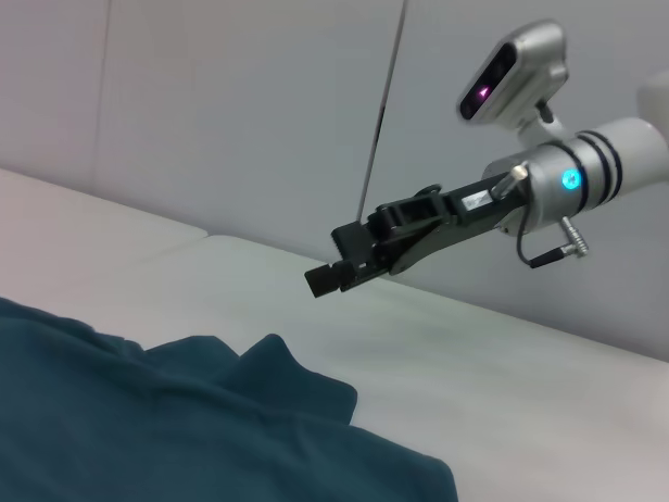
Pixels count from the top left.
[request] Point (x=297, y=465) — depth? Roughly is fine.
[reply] 39 cm
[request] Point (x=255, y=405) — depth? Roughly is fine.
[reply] 44 cm
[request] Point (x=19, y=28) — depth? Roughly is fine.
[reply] 91 cm
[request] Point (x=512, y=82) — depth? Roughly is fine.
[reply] 48 cm
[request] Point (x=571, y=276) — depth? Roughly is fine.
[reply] 78 cm
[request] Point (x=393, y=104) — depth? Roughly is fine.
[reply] 80 cm
